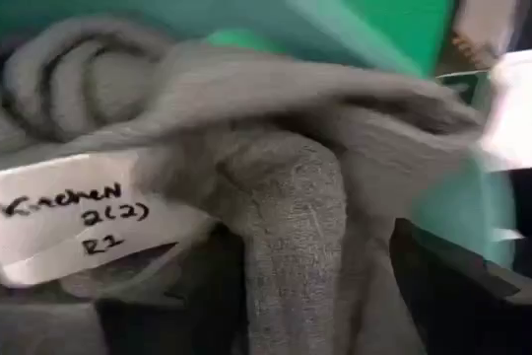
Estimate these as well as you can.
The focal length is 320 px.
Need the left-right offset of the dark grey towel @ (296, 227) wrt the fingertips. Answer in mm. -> Left 8 millimetres
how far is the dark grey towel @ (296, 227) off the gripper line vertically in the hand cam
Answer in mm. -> Up 13 millimetres
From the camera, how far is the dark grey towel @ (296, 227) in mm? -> Approximately 88 millimetres
